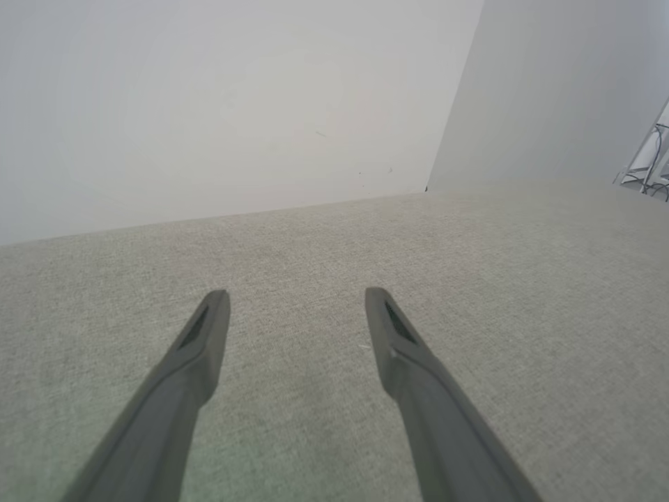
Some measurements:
> Report the depth value at pixel (594, 288). Measure in centimetres.
24.6 cm.
> What's the depth to pixel (325, 70)? Measure in centimetres.
45.8 cm.
> I'd like the distance from the camera to pixel (9, 37). Measure in centimetres.
27.5 cm.
